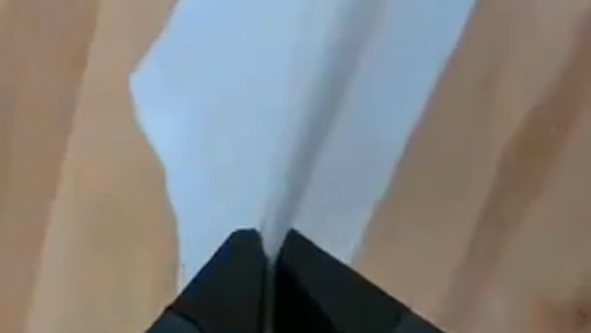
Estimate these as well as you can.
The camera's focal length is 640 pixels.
If I'm looking through this camera, how far away is the spot at pixel column 409, row 90, in cm? Roughly is fine. Use a full sentence. The spot at pixel column 409, row 90 has a depth from the camera of 18 cm.
If I'm looking through this camera, how far away is the spot at pixel column 355, row 258, in cm? Roughly is fine. Use a full sentence. The spot at pixel column 355, row 258 has a depth from the camera of 19 cm.
If I'm looking through this camera, how far away is the spot at pixel column 52, row 308, in cm? Roughly is fine. Use a full sentence. The spot at pixel column 52, row 308 has a depth from the camera of 23 cm.
If I'm looking through this camera, how far away is the spot at pixel column 570, row 268, in cm? Roughly is fine. Use a full sentence. The spot at pixel column 570, row 268 has a depth from the camera of 17 cm.
If I'm looking through this camera, how far away is the spot at pixel column 66, row 238, in cm? Roughly is fine. Use a full sentence. The spot at pixel column 66, row 238 has a depth from the camera of 23 cm.
If I'm looking through this camera, how far away is the spot at pixel column 30, row 179, in cm? Roughly is fine. Use a full sentence. The spot at pixel column 30, row 179 has a depth from the camera of 23 cm.
Can you tell if the spot at pixel column 118, row 50 is more than 30 cm away from the camera? Write 1 for yes and 0 for no. 0
Calculate the distance from the spot at pixel column 355, row 258 to the spot at pixel column 409, row 90. Measure in cm. Roughly is fine. Use a full sentence. The segment joining the spot at pixel column 355, row 258 and the spot at pixel column 409, row 90 has a length of 5 cm.
